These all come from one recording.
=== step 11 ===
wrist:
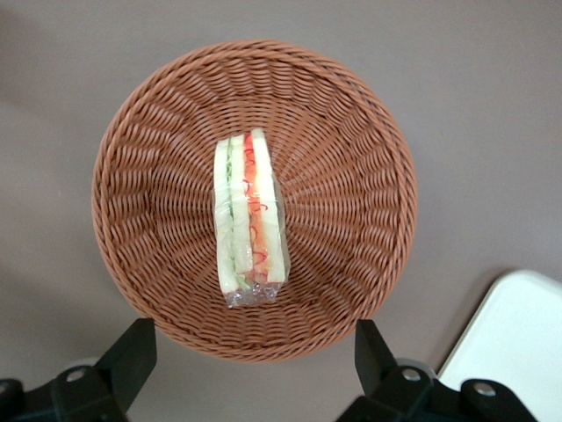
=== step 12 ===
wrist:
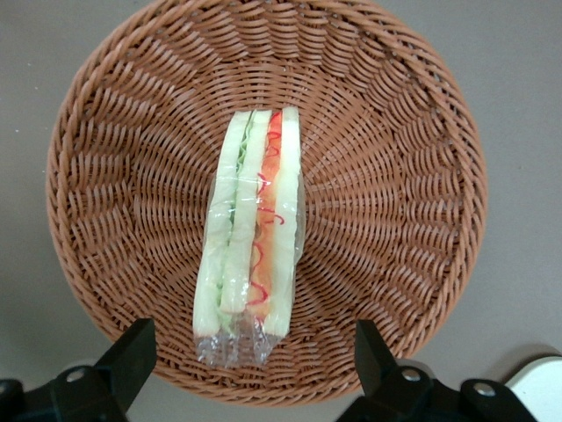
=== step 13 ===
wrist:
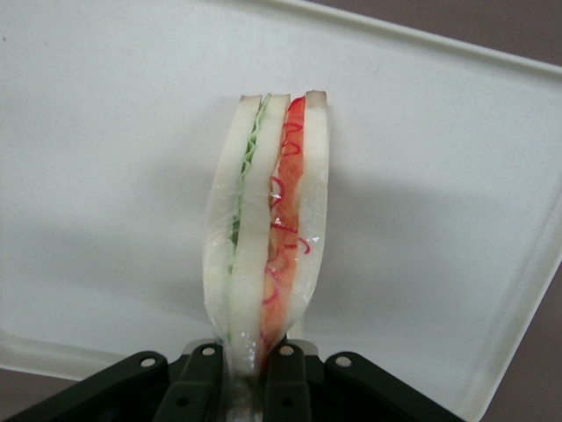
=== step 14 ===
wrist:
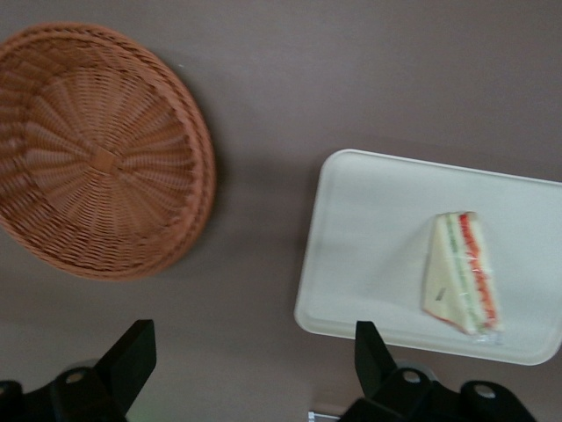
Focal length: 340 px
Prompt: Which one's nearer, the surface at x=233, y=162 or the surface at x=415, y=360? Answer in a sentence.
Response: The closer one is the surface at x=233, y=162.

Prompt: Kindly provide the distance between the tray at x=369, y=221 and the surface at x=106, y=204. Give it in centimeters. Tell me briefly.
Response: Estimated: 34.2 cm.

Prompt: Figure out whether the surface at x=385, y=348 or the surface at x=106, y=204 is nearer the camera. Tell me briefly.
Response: Going with the surface at x=385, y=348.

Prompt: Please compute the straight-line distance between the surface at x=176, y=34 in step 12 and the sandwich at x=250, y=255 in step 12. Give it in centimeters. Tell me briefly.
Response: 14.8 cm or so.

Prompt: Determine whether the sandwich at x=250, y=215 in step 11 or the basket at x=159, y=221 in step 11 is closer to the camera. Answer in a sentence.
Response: The nearer one is the sandwich.

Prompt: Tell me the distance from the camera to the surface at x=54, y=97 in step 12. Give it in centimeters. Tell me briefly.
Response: Around 26.6 cm.

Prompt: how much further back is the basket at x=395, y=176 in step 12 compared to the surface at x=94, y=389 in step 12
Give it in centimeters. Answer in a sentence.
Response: The gap is 15.9 cm.

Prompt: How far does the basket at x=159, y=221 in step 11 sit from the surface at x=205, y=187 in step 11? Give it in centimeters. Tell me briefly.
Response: Estimated: 6.0 cm.

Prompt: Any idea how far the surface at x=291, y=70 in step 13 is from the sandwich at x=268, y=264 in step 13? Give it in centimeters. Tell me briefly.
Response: Somewhere around 12.0 cm.

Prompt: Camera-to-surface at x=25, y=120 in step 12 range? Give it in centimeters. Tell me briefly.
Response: Approximately 27.0 cm.

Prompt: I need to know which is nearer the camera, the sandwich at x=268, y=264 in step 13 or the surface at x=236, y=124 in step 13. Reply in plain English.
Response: The sandwich at x=268, y=264 in step 13, by the look of it.

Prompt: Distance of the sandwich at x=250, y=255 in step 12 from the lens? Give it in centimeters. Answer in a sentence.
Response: That's 17.5 cm.

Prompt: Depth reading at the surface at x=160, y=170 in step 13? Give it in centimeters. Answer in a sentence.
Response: The surface at x=160, y=170 in step 13 sits about 20.8 cm away.

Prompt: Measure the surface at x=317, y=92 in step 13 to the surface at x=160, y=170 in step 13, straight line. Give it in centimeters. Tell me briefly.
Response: Straight line: 10.4 cm.

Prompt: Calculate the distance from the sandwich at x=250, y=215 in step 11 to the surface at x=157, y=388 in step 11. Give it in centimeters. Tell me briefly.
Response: roughly 26.9 cm

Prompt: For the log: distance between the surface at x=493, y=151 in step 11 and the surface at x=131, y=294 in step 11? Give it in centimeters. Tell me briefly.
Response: About 38.6 cm.

